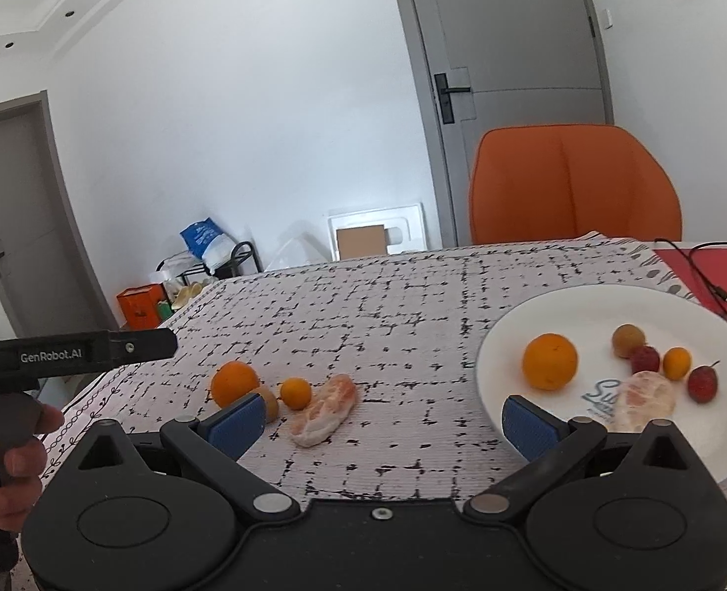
From where this photo was taken, how far away is the brown fruit seen at (628,340) (m)? Use a full sentence.
Seen from the camera, the brown fruit seen at (628,340) lies at a depth of 0.215 m.
Not the pixel distance, the real one: how far is the brown fruit seen at (628,340) from the peeled citrus seen at (644,401) (m)? Use a full sentence.
Measured point to point, the brown fruit seen at (628,340) and the peeled citrus seen at (644,401) are 0.064 m apart.
I'm wondering how far the spot at (509,51) is from the spot at (251,377). [m] Use a full sentence.
The distance separating the spot at (251,377) and the spot at (509,51) is roughly 1.643 m.
Using depth, how far is the spot at (285,486) from the spot at (180,264) (m)? Use a full sentence.
From the spot at (285,486) to the spot at (180,264) it is 2.050 m.
